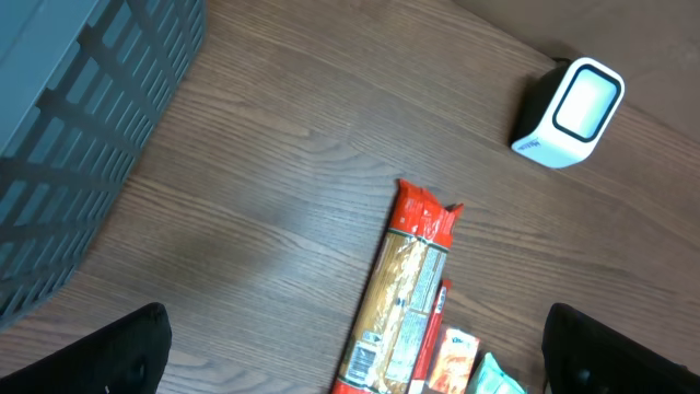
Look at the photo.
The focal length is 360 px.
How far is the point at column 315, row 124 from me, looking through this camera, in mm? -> Roughly 434 millimeters.
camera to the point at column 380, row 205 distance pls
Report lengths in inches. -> 17.7 inches, roughly.
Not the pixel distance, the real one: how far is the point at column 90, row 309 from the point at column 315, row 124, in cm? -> 31.1 centimeters or so.
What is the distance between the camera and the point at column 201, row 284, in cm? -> 38.9 centimeters.
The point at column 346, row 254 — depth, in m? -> 0.434 meters.
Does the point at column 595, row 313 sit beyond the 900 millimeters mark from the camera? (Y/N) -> N
